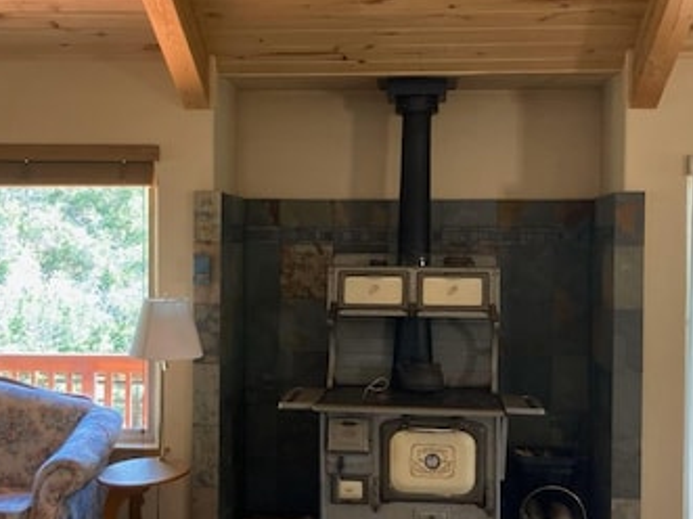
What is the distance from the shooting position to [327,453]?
13.1 feet

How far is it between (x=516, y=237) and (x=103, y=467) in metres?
2.19

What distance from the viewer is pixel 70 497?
3689 millimetres

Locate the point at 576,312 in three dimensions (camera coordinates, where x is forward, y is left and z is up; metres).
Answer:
(4.58, -1.12, -0.26)

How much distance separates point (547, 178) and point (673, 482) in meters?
1.53

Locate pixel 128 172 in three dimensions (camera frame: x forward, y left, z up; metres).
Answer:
(4.25, 0.98, 0.39)

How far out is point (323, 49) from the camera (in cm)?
412

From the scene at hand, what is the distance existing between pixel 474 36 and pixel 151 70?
1443mm

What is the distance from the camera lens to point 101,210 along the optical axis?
446 centimetres

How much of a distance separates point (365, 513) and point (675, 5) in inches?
93.2

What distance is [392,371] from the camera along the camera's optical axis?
4385mm

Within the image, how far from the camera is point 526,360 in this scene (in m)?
4.62

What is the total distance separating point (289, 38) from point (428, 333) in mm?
1448

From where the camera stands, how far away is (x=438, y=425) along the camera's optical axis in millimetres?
3965

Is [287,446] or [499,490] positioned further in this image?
[287,446]

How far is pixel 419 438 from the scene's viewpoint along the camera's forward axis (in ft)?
13.0

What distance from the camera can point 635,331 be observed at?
161 inches

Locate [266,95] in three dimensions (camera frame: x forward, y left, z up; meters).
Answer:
(4.69, 0.39, 0.81)

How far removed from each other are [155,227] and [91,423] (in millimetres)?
925
